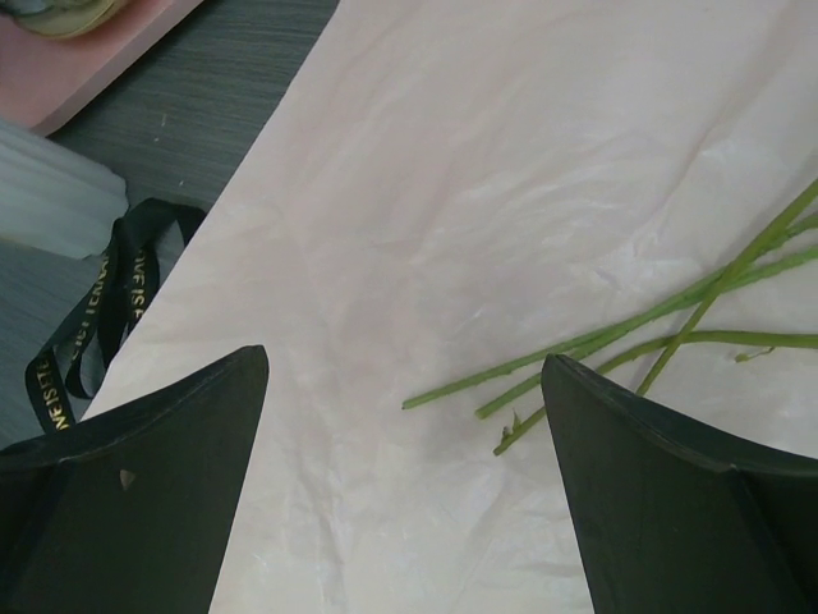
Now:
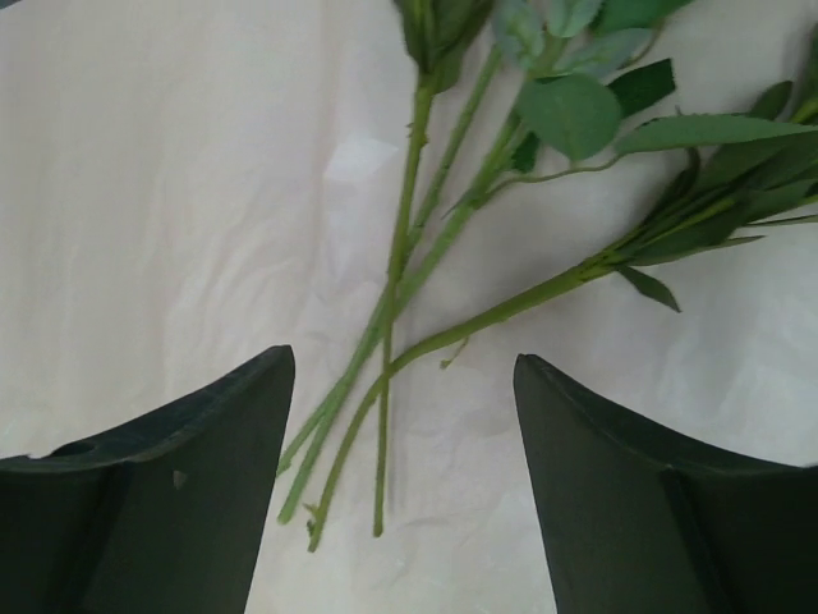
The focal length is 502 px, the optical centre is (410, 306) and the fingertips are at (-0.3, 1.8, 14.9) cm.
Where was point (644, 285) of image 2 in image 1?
out of view
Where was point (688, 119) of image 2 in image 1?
out of view
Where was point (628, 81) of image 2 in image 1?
out of view
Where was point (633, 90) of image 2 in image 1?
out of view
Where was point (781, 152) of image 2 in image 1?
out of view
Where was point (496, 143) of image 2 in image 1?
out of view
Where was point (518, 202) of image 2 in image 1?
out of view
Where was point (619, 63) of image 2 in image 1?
out of view
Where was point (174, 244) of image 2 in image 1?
[501, 141]
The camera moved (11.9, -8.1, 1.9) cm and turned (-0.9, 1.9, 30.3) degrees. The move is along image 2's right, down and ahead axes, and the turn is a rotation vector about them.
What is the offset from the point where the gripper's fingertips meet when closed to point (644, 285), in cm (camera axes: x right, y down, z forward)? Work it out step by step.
Same point in image 1: out of view, so can't triangulate
Depth ≈ 17.6 cm
Right of the camera = (x - centre x) · depth / focal length = (644 - 410) · 17.6 / 502 = 8.2 cm
Down from the camera = (y - centre y) · depth / focal length = (285 - 306) · 17.6 / 502 = -0.7 cm
From the fingertips = (right, down, depth) - fingertips = (8.2, -0.7, 17.6) - (-0.3, 1.8, 14.9) = (8.5, -2.5, 2.7) cm
Between the fingers? no
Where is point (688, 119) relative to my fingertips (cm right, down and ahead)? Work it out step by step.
Same point in image 1: out of view, so can't triangulate
Depth ≈ 14.8 cm
Right of the camera = (x - centre x) · depth / focal length = (688 - 410) · 14.8 / 502 = 8.2 cm
Down from the camera = (y - centre y) · depth / focal length = (119 - 306) · 14.8 / 502 = -5.5 cm
From the fingertips = (right, down, depth) - fingertips = (8.2, -5.5, 14.8) - (-0.3, 1.8, 14.9) = (8.5, -7.3, -0.1) cm
Between the fingers? no
